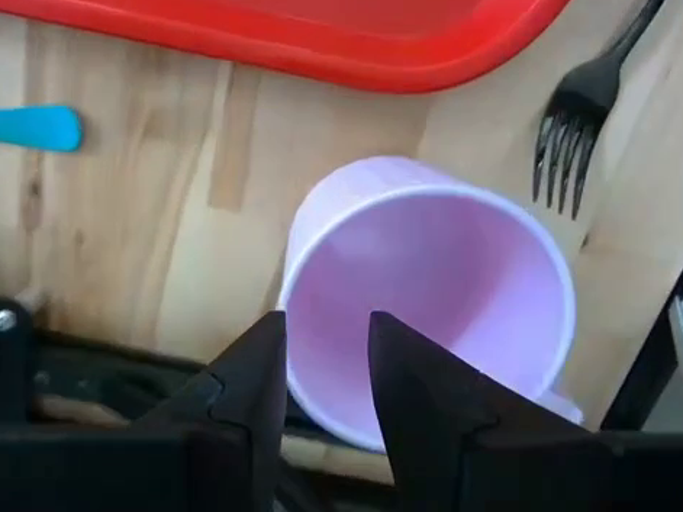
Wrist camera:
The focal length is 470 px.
What's nearer the fingertips, the red tray at pixel column 371, row 39 or the blue handle at pixel column 36, row 126? Tell me briefly.
The red tray, it's closer.
The black fork at pixel column 582, row 100 — depth? Measure in cm. Tell me briefly.
19.7cm.
In the camera's picture, would you move the gripper up or down to point at the black fork at pixel column 582, row 100? Use a full sentence.
It has to go up to point at the black fork at pixel column 582, row 100.
Is the black fork at pixel column 582, row 100 on the gripper's right or left side? Tell me briefly.
Hmm, right.
